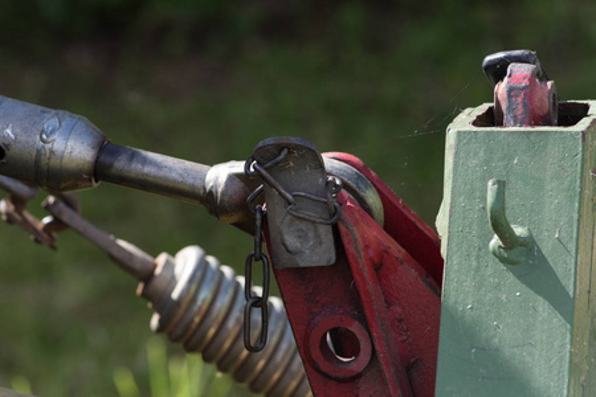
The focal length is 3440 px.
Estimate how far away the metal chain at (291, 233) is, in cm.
221.8
